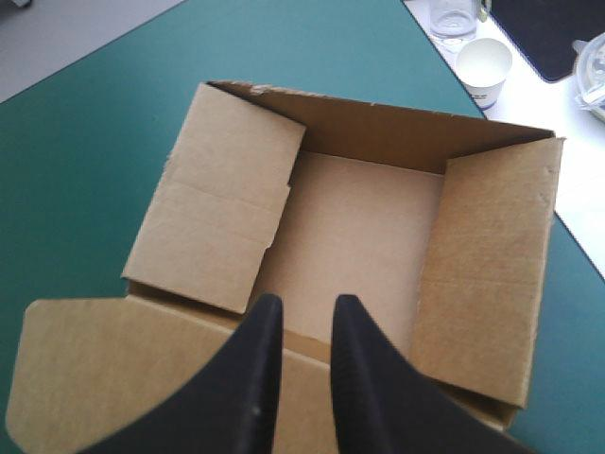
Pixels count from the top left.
Query: Distance of the spot at pixel (381, 258) relative to the spot at pixel (423, 388)? Report lengths in inches. Number only.
Result: 12.8
Query: Which is the more faraway one, the spot at pixel (423, 388) or the spot at pixel (381, 258)?
Result: spot at pixel (381, 258)
Query: how far away is the spot at pixel (310, 308) from the spot at pixel (566, 101)
Report lengths in inches. Number only.
Result: 17.2
Query: Where along the depth axis is the spot at pixel (322, 241), counting from the camera? Report lengths in inches. Number only.
Result: 16.4
Query: Work out which of the spot at pixel (566, 101) and the spot at pixel (282, 312) is closer to the camera.
Result: spot at pixel (282, 312)
Query: At what distance from the camera does the spot at pixel (310, 308) appear? Report lengths in inches. Number only.
Result: 15.8
Query: depth of the spot at pixel (360, 200)
Report lengths in inches. Number only.
Result: 16.6
Query: how far away is the spot at pixel (282, 312) from the spot at pixel (360, 200)
Report lengths in inches. Number only.
Result: 12.4
